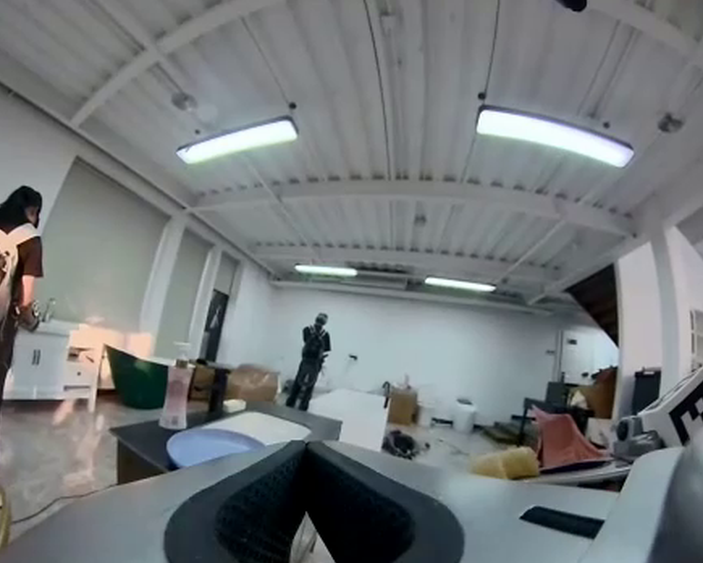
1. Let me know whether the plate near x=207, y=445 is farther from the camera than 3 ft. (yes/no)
No.
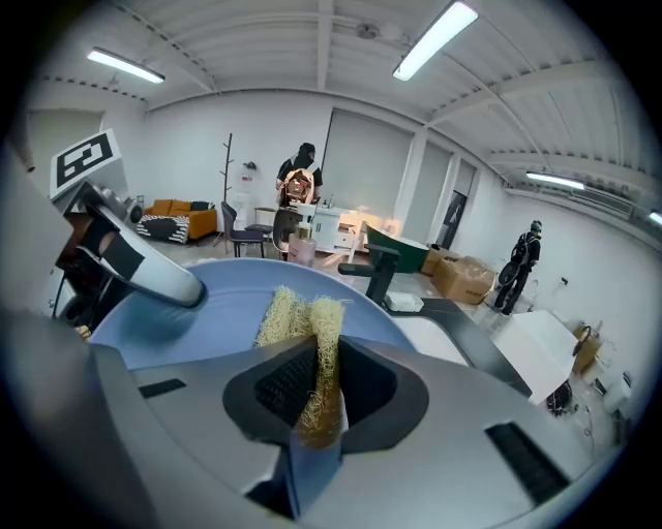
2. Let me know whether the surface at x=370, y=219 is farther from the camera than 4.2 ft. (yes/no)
Yes.
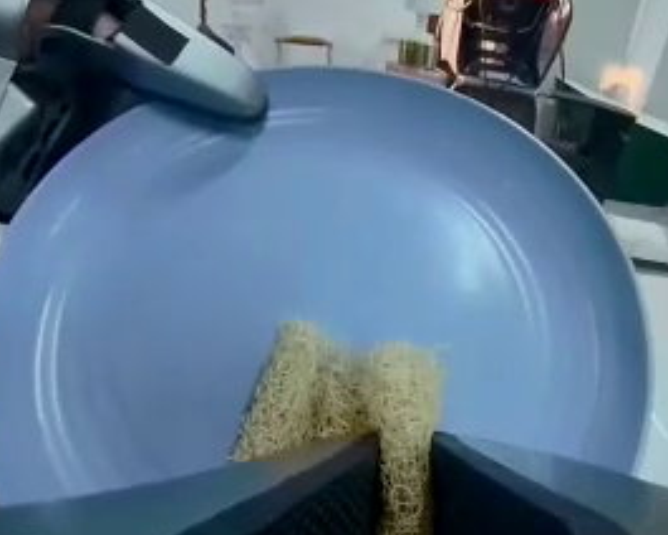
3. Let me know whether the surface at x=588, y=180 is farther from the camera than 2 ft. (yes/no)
No.
